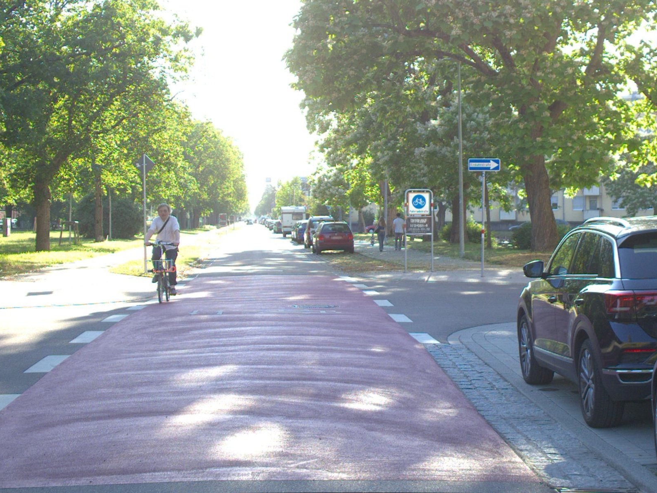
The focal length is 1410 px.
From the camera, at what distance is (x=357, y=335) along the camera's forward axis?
59.5 ft

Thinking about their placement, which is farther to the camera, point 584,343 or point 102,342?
point 102,342

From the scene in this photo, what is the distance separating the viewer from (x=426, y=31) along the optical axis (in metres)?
42.2

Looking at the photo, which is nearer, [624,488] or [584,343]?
[624,488]

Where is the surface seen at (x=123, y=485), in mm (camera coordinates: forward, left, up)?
(8441, 1228, -1421)

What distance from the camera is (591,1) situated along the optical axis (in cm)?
3805

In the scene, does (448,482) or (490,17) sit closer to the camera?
(448,482)

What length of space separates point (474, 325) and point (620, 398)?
10.1 metres

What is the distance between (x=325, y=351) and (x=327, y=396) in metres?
3.71

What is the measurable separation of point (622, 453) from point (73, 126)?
44.9m

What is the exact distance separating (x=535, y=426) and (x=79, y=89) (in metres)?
35.9

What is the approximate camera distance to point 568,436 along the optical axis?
1040 centimetres

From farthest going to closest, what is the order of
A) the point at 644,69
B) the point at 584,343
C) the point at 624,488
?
the point at 644,69
the point at 584,343
the point at 624,488

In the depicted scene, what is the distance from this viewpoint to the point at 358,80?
1704 inches

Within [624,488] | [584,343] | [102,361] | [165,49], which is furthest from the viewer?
[165,49]

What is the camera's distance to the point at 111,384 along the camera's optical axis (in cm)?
1327

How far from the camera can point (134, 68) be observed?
45.9 metres

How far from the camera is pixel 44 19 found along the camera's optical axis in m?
43.4

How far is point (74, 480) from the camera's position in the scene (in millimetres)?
8731

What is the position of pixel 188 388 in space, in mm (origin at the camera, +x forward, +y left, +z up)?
(12811, 1270, -1278)

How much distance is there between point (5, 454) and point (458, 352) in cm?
758

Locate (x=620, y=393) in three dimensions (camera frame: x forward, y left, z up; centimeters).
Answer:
(1002, -208, -104)

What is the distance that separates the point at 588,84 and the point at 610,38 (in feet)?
5.99
